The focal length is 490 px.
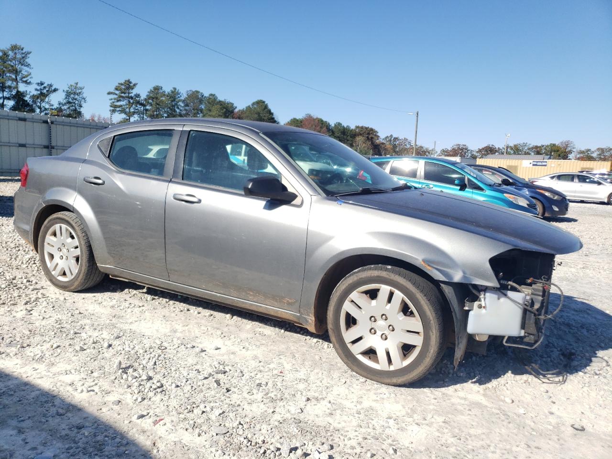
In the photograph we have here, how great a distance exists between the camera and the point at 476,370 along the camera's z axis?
3.57 metres

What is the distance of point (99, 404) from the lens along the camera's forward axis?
2.85 metres

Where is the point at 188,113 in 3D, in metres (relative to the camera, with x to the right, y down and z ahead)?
(-16.10, -15.91, 66.31)

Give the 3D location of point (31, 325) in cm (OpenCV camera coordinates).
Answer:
(-224, 78, 396)

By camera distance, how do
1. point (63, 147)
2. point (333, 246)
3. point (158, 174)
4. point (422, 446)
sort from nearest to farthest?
point (422, 446) → point (333, 246) → point (158, 174) → point (63, 147)

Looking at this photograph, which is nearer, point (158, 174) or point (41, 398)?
point (41, 398)

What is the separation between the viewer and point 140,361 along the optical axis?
341cm

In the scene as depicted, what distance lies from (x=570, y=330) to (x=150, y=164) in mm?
4007

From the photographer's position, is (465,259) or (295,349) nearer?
(465,259)

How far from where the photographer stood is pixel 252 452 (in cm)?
247

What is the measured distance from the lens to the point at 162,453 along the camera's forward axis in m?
2.43

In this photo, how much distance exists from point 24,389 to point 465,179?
358 inches

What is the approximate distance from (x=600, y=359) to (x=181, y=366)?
10.5ft

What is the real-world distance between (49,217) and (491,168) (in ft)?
49.9

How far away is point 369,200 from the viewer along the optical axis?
3.60 meters

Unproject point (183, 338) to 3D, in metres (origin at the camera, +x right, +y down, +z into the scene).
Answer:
(-0.97, 0.87, 3.86)

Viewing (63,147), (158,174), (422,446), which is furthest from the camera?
(63,147)

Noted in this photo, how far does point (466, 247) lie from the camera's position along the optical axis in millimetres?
3037

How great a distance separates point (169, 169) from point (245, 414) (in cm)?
219

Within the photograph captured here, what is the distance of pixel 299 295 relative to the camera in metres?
3.51

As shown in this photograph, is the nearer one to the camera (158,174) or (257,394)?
(257,394)

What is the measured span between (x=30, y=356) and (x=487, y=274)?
3.14m

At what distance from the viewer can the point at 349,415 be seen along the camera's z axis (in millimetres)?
2871
